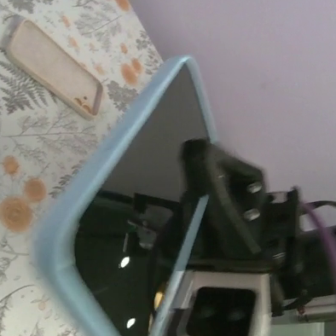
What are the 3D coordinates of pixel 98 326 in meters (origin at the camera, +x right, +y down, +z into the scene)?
(-0.022, 0.050, 0.115)

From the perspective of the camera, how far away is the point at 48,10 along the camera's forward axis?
54.2 centimetres

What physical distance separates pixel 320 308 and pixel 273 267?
80.3 centimetres

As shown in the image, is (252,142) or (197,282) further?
(252,142)

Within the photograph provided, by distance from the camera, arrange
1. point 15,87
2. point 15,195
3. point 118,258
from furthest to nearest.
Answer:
point 15,87, point 15,195, point 118,258

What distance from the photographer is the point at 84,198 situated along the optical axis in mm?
111

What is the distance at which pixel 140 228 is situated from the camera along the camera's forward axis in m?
0.15

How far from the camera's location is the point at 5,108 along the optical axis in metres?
0.43

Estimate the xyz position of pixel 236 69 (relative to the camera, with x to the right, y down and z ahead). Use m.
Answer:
(0.148, -0.213, 0.806)

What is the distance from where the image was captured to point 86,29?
0.60m

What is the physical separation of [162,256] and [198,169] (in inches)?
2.36

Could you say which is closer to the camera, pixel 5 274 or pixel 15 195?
pixel 5 274

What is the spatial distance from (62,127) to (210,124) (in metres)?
0.31

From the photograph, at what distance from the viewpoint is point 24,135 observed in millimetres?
439

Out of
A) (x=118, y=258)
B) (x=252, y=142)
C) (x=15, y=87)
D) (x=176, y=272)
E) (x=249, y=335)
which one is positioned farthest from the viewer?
(x=252, y=142)

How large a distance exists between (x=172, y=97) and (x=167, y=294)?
9.1 centimetres

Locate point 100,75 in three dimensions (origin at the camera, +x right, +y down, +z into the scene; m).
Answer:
(-0.110, -0.149, 0.599)

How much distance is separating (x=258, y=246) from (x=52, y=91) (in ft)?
1.22

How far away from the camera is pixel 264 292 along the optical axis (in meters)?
0.23

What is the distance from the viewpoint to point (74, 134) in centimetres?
50.7

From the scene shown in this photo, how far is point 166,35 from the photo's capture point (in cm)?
81.1

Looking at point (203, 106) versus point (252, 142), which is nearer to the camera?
point (203, 106)

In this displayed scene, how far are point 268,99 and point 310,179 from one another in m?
0.23
